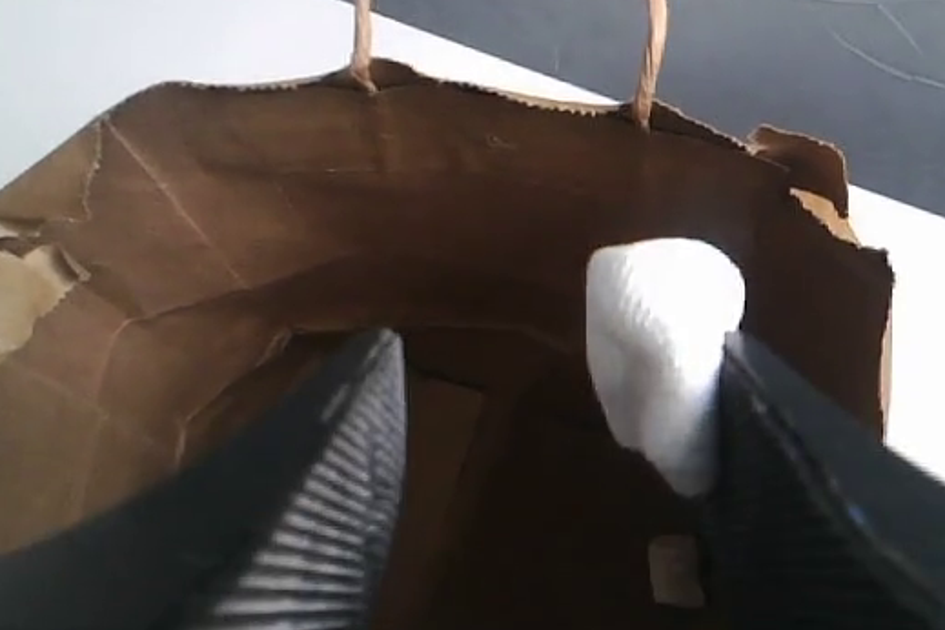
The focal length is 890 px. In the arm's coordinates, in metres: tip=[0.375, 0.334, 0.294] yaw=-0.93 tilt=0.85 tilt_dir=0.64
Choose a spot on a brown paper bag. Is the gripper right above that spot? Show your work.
Brown paper bag: pixel (217, 228)
Spot straight below the gripper: (521, 606)
Error right in the picture ~ -0.099 m
Error up in the picture ~ 0.095 m
Picture right, in the arm's axes = (cos(yaw), sin(yaw)) = (cos(-0.93), sin(-0.93)) = (0.598, -0.802)
Picture up, in the arm's axes = (-sin(yaw), cos(yaw)) = (0.802, 0.598)
Move = error right * picture right + error up * picture up = -0.099 * (0.598, -0.802) + 0.095 * (0.802, 0.598) = (0.017, 0.136) m
New position = tip + move = (0.375, 0.334) + (0.017, 0.136) = (0.392, 0.470) m
Length of the move = sqrt(0.017**2 + 0.136**2) = 0.137 m
Lined up (within 0.02 m)? 0.137 >= 0.02, so no
